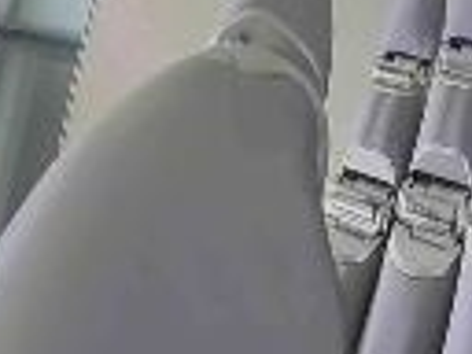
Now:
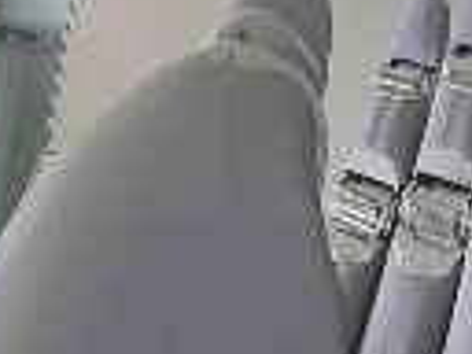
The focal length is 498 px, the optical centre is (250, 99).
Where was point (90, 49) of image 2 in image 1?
[108, 57]
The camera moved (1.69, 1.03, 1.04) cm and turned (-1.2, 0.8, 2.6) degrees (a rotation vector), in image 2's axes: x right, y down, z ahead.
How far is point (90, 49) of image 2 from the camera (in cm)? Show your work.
In image 1: (108, 57)
Lens distortion: too large to triangulate
Estimated depth ≈ 116.8 cm
